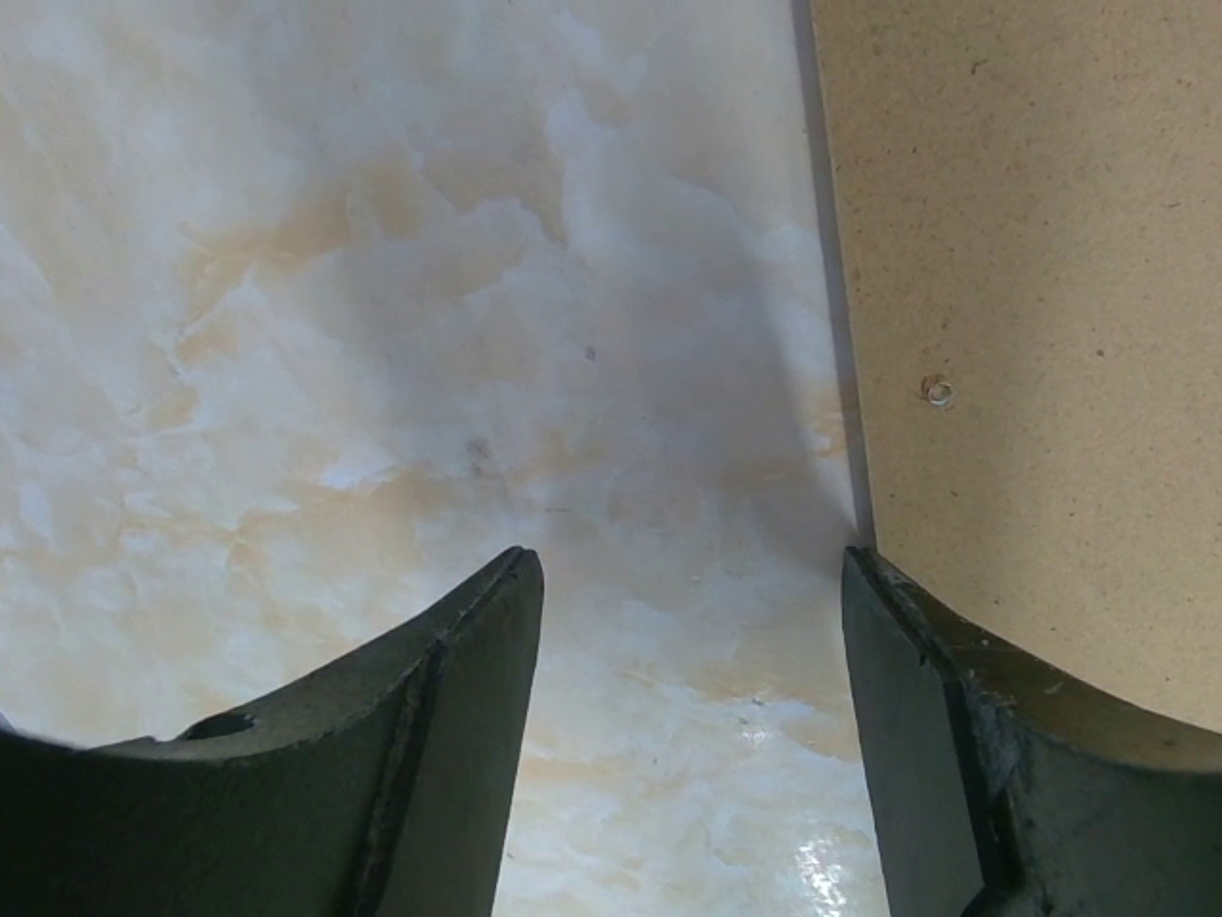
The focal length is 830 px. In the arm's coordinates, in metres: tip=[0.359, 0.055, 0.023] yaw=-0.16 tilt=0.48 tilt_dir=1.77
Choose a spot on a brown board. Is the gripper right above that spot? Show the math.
Brown board: at (1161, 186)
Going straight down, the gripper lands at: (695, 550)
Offset right in the picture ≈ 0.067 m
Offset up in the picture ≈ 0.067 m
Picture right, in the arm's axes = (cos(yaw), sin(yaw)) = (cos(-0.16), sin(-0.16)) = (0.987, -0.159)
Picture up, in the arm's axes = (-sin(yaw), cos(yaw)) = (0.159, 0.987)
Move = offset right * picture right + offset up * picture up = 0.067 * (0.987, -0.159) + 0.067 * (0.159, 0.987) = (0.077, 0.055) m
Goal = tip + move = (0.359, 0.055) + (0.077, 0.055) = (0.436, 0.110) m
Length of the move = sqrt(0.077^2 + 0.055^2) = 0.095 m
Lined up (within 0.02 m)? 0.095 >= 0.02, so no
